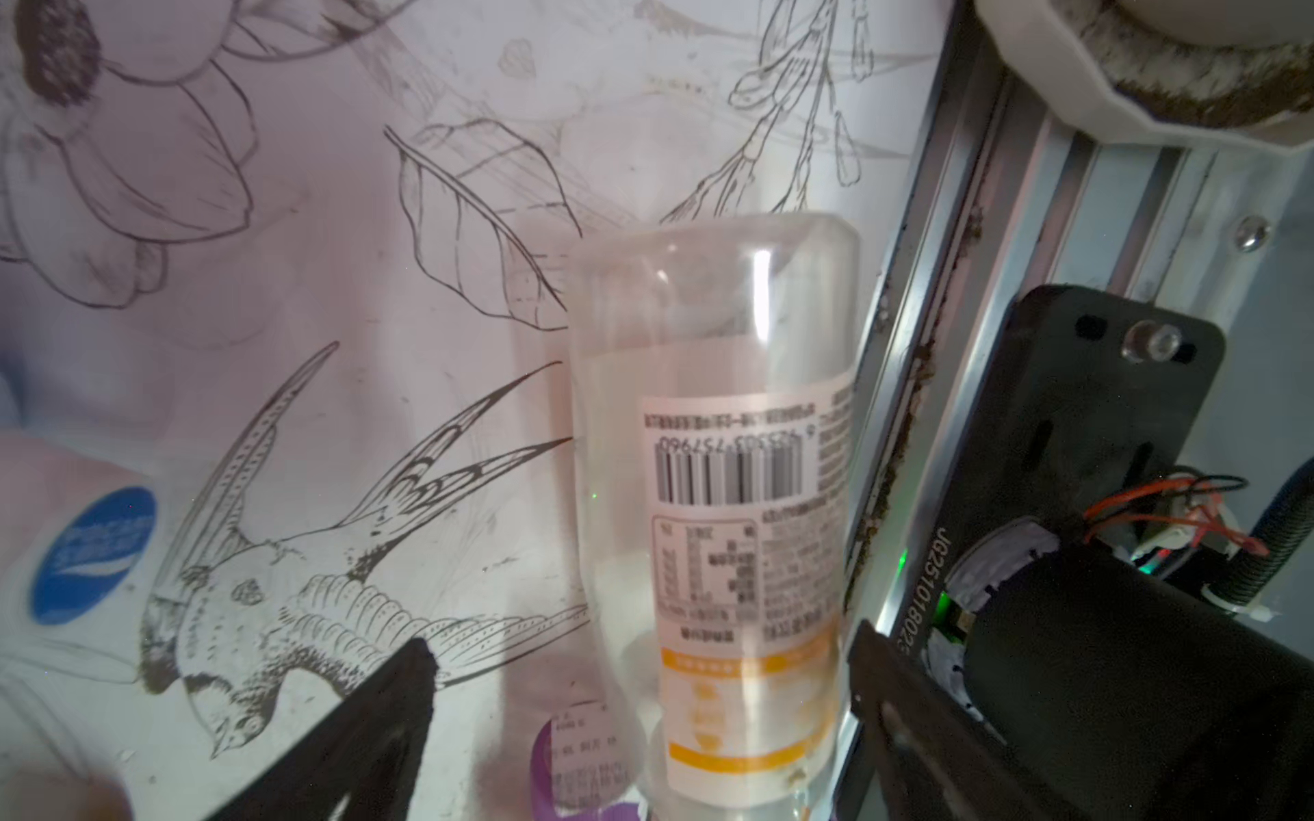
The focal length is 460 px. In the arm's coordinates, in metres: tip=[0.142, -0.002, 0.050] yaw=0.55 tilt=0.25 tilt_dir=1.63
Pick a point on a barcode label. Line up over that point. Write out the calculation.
Barcode label: at (736, 477)
Where the gripper would land: (648, 666)
Offset right in the picture ≈ 0.014 m
Offset up in the picture ≈ 0.042 m
Picture right, in the arm's axes = (cos(yaw), sin(yaw)) = (cos(0.55), sin(0.55)) = (0.853, 0.523)
Picture up, in the arm's axes = (-sin(yaw), cos(yaw)) = (-0.523, 0.853)
Move = offset right × picture right + offset up × picture up = 0.014 × (0.853, 0.523) + 0.042 × (-0.523, 0.853) = (-0.010, 0.043) m
Target = tip + move = (0.142, -0.002) + (-0.010, 0.043) = (0.132, 0.041) m
Distance to move = √((-0.010)² + 0.043²) = 0.044 m
Lined up before the move (within 0.02 m)? 0.044 ≥ 0.02, so no
